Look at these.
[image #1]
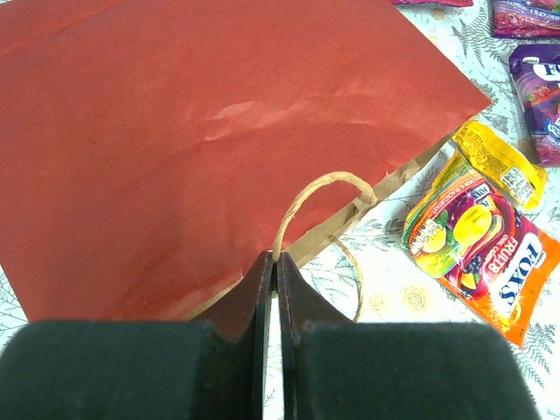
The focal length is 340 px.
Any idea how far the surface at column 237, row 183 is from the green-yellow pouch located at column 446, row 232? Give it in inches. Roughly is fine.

10

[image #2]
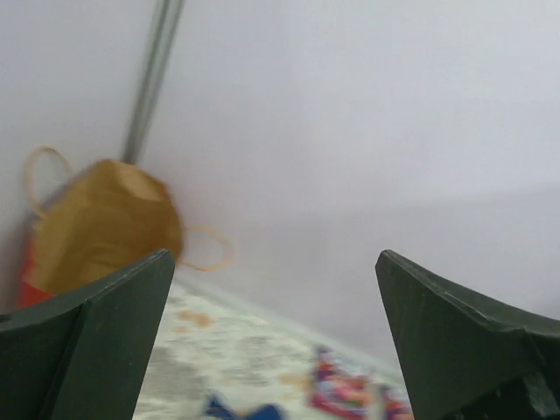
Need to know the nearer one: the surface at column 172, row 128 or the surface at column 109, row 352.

surface at column 109, row 352

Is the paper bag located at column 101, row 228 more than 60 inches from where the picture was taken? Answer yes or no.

no

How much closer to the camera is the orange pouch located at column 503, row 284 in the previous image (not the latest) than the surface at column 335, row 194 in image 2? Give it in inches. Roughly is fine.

12

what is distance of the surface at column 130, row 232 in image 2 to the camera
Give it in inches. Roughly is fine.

25

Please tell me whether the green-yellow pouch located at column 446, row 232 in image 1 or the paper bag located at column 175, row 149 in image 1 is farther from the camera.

green-yellow pouch

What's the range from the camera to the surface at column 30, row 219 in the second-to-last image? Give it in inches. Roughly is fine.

7

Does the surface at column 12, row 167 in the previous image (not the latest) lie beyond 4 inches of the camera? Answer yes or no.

yes

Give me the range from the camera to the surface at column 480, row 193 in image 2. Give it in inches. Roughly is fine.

25

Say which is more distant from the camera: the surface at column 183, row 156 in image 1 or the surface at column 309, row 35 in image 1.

surface at column 309, row 35 in image 1

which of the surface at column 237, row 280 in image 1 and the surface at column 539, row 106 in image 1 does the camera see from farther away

surface at column 539, row 106 in image 1

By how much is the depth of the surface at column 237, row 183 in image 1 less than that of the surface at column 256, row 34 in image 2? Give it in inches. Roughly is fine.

13

